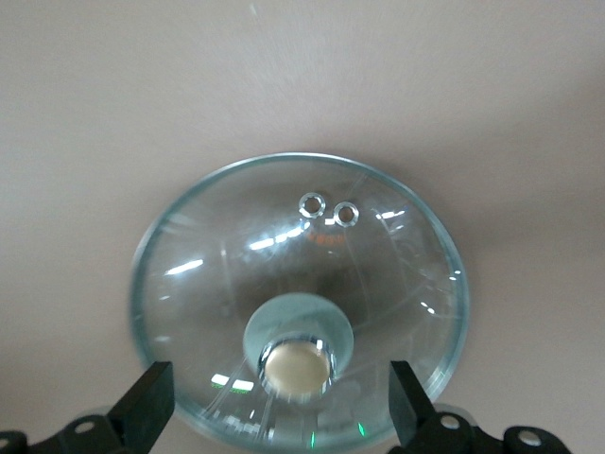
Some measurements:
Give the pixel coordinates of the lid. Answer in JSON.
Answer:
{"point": [299, 298]}
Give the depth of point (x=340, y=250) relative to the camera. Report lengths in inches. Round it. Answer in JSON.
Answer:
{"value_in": 10}
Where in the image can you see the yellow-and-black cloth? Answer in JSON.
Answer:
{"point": null}
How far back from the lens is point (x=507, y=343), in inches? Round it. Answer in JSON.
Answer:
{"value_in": 11}
